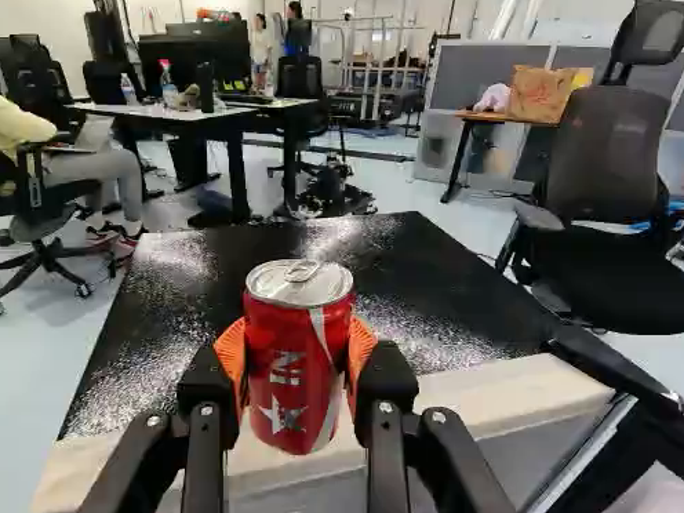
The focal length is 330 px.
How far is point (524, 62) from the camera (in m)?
2.59
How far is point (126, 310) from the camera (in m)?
0.34
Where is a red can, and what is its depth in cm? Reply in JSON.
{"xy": [298, 392], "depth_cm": 16.5}
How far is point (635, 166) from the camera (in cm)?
112.5
